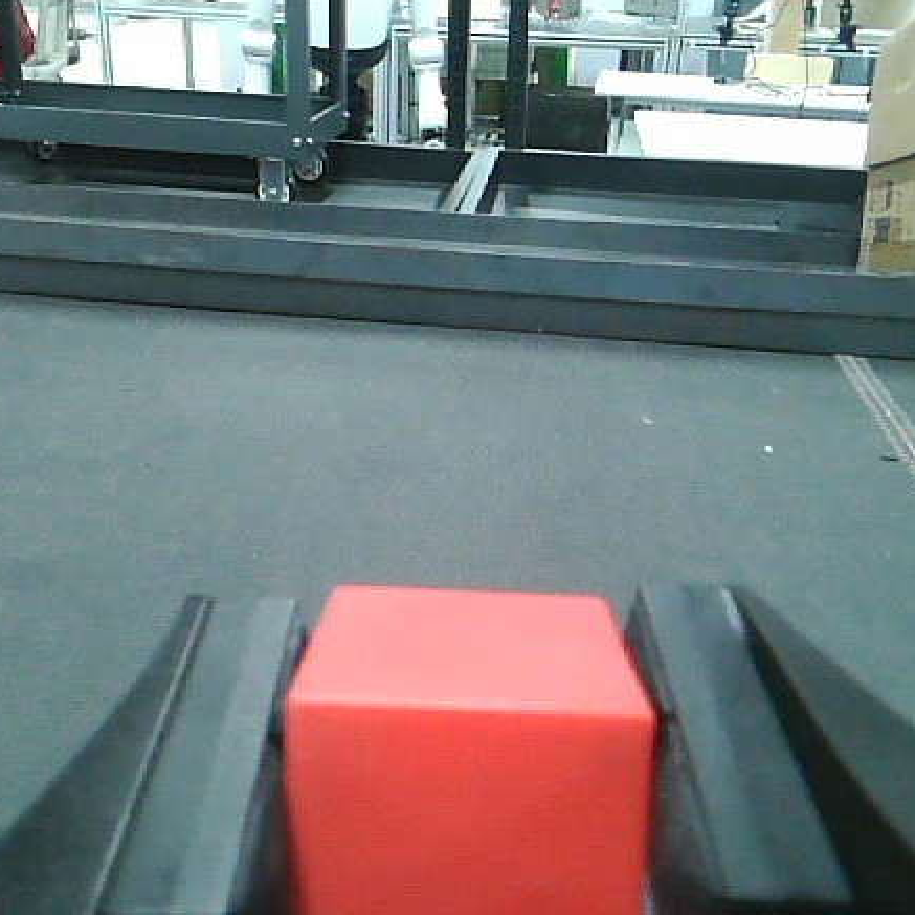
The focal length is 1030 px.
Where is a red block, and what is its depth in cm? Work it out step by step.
Position in the image: (470, 727)
Endpoints: (285, 750), (652, 750)
Size in the image = 652 - 285 = 367 px
Physical size ≈ 3.1 cm
Depth = focal length * physical size / size in the image = 1030 * 3.1 / 367 = 8.7 cm
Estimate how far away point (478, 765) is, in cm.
9.0
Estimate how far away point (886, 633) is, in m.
0.58
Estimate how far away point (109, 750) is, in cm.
8.7
